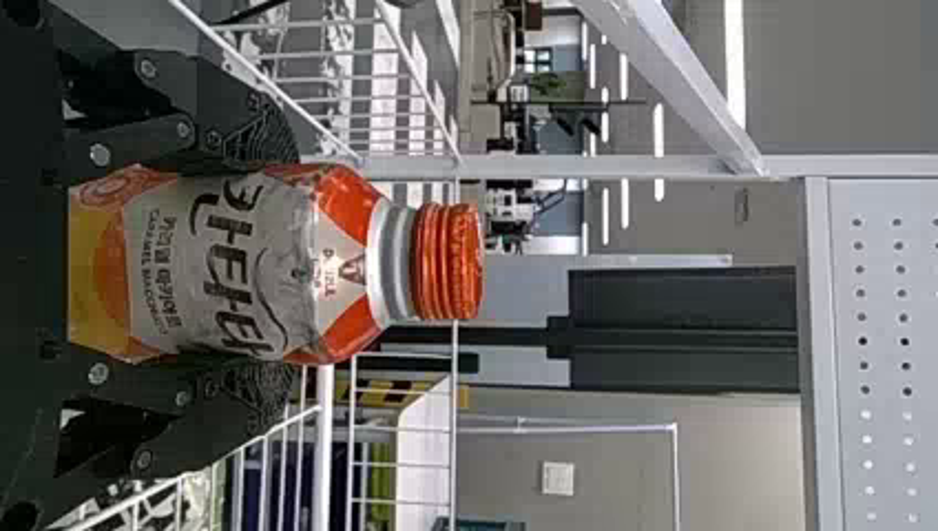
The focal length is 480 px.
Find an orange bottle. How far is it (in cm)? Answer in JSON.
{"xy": [268, 264], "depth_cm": 13.0}
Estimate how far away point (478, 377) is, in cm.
201.5
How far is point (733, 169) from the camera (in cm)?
32.4
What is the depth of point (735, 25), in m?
3.578
